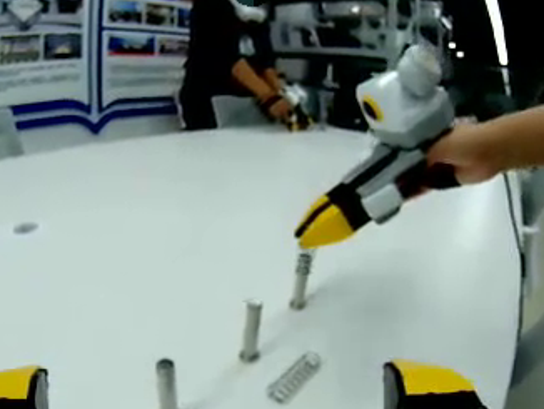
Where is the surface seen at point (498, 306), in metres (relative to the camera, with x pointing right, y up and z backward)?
(0.288, -0.123, -0.364)

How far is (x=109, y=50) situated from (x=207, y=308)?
2.285 meters

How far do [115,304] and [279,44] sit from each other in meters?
2.866

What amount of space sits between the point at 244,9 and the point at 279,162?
852 millimetres

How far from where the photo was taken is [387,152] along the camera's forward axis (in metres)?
0.327

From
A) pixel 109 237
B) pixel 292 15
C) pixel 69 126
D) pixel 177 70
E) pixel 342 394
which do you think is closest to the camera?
pixel 342 394

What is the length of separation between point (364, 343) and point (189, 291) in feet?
0.610

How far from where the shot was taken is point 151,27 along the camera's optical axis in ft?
7.269

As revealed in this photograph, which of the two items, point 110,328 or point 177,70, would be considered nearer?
point 110,328

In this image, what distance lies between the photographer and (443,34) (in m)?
2.838

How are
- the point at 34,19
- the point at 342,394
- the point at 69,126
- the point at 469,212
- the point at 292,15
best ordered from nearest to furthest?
the point at 342,394, the point at 469,212, the point at 34,19, the point at 69,126, the point at 292,15

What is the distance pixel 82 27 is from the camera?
183.0 centimetres

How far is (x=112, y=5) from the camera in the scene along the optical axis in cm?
193.3

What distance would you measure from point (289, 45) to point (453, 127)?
8.740 feet

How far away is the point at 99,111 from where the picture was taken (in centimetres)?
211.7

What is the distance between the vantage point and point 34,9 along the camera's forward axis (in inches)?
60.30

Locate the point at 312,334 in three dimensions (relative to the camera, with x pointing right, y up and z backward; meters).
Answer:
(0.041, -0.120, -0.312)

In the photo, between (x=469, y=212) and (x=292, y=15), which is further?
(x=292, y=15)

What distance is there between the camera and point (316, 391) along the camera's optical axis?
246 millimetres

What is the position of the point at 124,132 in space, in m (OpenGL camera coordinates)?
(-1.042, 0.519, -2.329)

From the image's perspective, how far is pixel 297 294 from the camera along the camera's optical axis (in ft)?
1.128

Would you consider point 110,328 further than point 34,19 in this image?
No

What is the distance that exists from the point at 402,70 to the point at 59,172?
2.475ft
